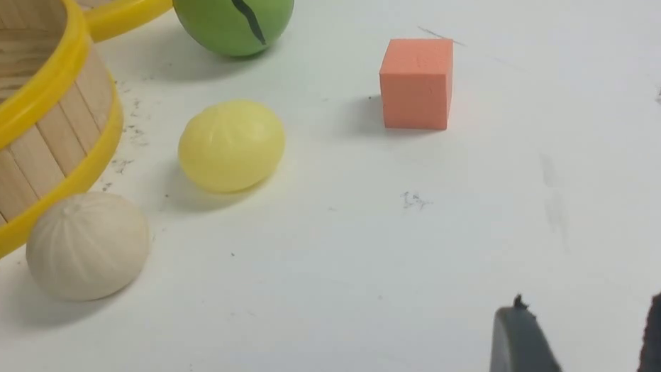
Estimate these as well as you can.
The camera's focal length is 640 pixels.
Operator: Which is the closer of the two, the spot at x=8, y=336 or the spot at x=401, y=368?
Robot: The spot at x=401, y=368
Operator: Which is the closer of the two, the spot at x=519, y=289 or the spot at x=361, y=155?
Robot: The spot at x=519, y=289
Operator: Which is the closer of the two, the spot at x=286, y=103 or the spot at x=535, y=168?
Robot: The spot at x=535, y=168
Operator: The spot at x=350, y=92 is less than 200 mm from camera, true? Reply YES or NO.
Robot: NO
